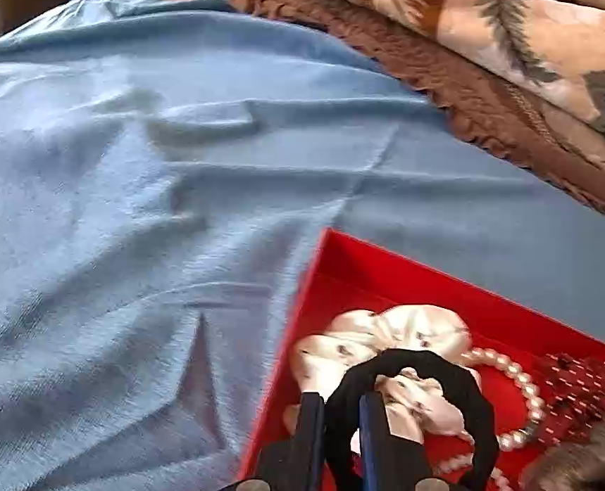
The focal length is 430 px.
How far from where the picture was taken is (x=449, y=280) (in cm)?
23.3

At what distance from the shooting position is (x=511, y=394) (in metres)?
0.223

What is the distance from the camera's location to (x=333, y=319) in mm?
229

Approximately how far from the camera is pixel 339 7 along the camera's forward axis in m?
0.486

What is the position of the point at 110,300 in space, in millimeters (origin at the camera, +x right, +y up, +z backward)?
(-100, -26, -207)

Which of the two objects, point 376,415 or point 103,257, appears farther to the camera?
point 103,257

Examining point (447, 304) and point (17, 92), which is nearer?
point (447, 304)

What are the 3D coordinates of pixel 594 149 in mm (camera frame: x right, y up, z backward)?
(338, 124, -417)

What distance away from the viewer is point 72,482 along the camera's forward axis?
0.458 ft

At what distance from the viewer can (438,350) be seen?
193mm

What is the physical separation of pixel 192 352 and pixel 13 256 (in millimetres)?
127

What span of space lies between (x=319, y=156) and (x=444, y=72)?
22.6 cm

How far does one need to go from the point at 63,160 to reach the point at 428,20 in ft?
1.240

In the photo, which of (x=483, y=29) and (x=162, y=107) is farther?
(x=483, y=29)

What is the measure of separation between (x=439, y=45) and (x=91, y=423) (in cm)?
48.5

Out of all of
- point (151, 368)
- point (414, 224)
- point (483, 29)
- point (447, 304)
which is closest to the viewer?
point (151, 368)

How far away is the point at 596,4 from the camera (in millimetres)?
400

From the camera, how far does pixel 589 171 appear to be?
43.4 centimetres

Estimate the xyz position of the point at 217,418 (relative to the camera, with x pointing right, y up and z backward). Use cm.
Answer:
(-3.9, -7.6, -17.9)

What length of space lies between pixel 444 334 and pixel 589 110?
364 millimetres

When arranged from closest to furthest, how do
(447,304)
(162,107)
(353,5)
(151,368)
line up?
1. (151,368)
2. (447,304)
3. (162,107)
4. (353,5)

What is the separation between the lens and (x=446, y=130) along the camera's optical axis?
458 mm

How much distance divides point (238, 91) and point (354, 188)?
15.6 cm
